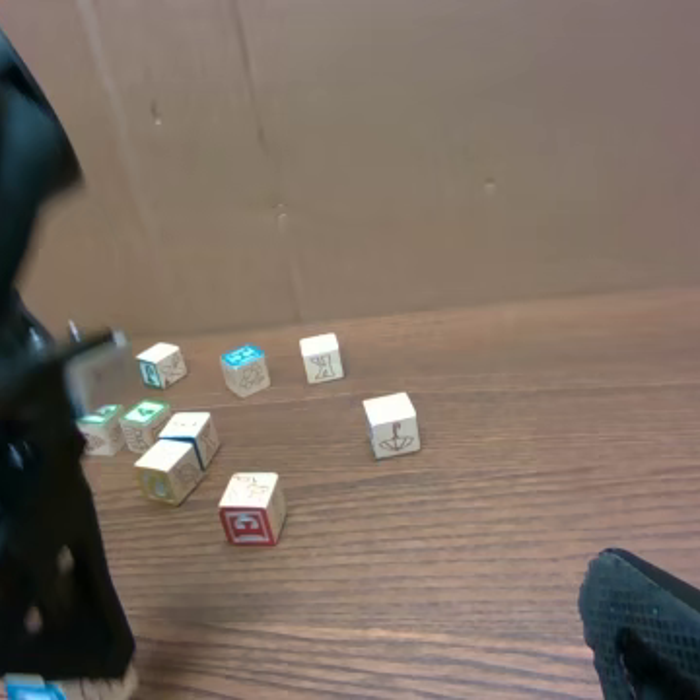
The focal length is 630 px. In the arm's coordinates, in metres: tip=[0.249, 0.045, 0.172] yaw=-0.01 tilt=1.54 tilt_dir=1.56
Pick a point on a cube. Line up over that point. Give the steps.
Cube: at (251, 506)
Going straight down, the gripper lands: below the image
Gap right in the image ≈ -0.050 m
Gap up in the image ≈ 0.213 m
Image right, in the arm's axes = (cos(yaw), sin(yaw)) = (cos(-0.01), sin(-0.01)) = (1.000, -0.010)
Image up, in the arm's axes = (-sin(yaw), cos(yaw)) = (0.010, 1.000)
Move = gap right · image right + gap up · image up = -0.050 · (1.000, -0.010) + 0.213 · (0.010, 1.000) = (-0.048, 0.213) m
New position = tip + move = (0.249, 0.045) + (-0.048, 0.213) = (0.201, 0.258) m
Distance to move = √((-0.048)² + 0.213²) = 0.218 m
Already lined up (within 0.02 m)? 0.218 ≥ 0.02, so no
